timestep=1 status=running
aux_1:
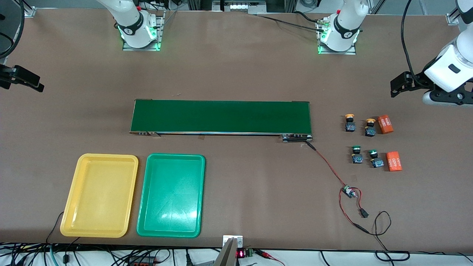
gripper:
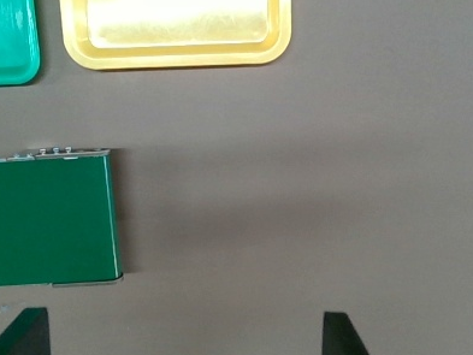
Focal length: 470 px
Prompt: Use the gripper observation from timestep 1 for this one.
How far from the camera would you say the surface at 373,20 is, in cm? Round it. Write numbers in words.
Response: fifty-six centimetres

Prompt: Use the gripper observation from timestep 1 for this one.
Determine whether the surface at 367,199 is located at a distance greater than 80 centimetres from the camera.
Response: no

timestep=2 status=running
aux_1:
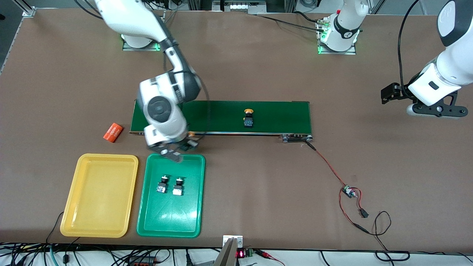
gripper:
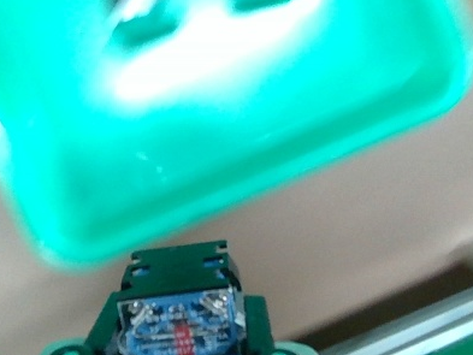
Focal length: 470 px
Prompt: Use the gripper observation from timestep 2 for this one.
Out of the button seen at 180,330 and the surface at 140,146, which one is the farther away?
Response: the surface at 140,146

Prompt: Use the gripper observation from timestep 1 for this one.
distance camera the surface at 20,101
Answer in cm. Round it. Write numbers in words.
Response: fifty-six centimetres

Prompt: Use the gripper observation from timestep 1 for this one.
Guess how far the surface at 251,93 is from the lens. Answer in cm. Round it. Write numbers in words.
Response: fifty-seven centimetres

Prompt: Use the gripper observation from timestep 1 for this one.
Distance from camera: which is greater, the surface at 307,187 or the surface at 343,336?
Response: the surface at 307,187

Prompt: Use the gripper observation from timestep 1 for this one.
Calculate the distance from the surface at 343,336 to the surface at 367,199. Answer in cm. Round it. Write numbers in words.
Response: fifty centimetres

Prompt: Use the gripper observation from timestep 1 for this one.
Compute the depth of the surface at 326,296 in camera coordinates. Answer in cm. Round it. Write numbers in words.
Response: sixty-four centimetres

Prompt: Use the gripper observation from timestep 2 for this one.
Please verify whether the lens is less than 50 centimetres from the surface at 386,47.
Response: yes

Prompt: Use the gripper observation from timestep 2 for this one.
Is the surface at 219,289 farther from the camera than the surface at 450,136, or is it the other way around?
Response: the surface at 450,136

